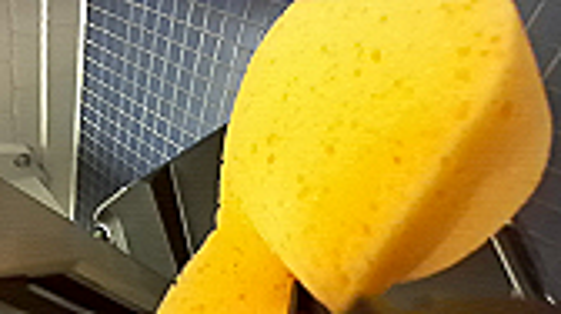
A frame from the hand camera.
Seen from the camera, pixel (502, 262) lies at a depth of 24 centimetres.
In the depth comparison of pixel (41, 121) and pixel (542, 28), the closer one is pixel (542, 28).
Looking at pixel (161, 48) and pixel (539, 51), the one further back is pixel (161, 48).
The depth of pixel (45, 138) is 97 centimetres.
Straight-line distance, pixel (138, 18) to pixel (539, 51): 89 centimetres.
